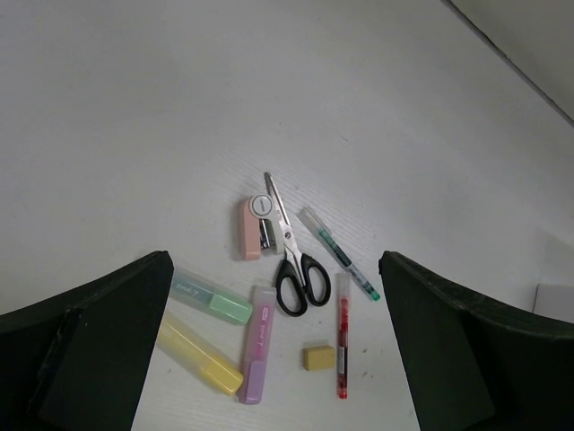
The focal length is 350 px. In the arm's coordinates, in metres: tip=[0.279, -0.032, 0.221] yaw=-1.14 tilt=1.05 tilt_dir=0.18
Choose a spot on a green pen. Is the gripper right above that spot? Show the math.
Green pen: pixel (314, 224)
Spot straight below the gripper: (200, 258)
Offset right in the picture: about 0.125 m
Offset up in the picture: about 0.038 m
Picture right, in the arm's axes = (cos(yaw), sin(yaw)) = (cos(-1.14), sin(-1.14)) = (0.418, -0.909)
Picture up, in the arm's axes = (-sin(yaw), cos(yaw)) = (0.909, 0.418)
Move = offset right * picture right + offset up * picture up = 0.125 * (0.418, -0.909) + 0.038 * (0.909, 0.418) = (0.087, -0.098) m
Target = tip + move = (0.279, -0.032) + (0.087, -0.098) = (0.366, -0.130) m
Length of the move = sqrt(0.087^2 + (-0.098)^2) = 0.131 m
Lined up (within 0.02 m)? 0.131 >= 0.02, so no
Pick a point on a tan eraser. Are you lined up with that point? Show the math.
Tan eraser: pixel (317, 358)
Spot straight below the gripper: (200, 258)
Offset right in the picture: about 0.125 m
Offset up in the picture: about -0.109 m
Picture right, in the arm's axes = (cos(yaw), sin(yaw)) = (cos(-1.14), sin(-1.14)) = (0.418, -0.909)
Picture up, in the arm's axes = (-sin(yaw), cos(yaw)) = (0.909, 0.418)
Move = offset right * picture right + offset up * picture up = 0.125 * (0.418, -0.909) + (-0.109) * (0.909, 0.418) = (-0.047, -0.159) m
Target = tip + move = (0.279, -0.032) + (-0.047, -0.159) = (0.232, -0.191) m
Length of the move = sqrt((-0.047)^2 + (-0.159)^2) = 0.166 m
Lined up (within 0.02 m)? 0.166 >= 0.02, so no
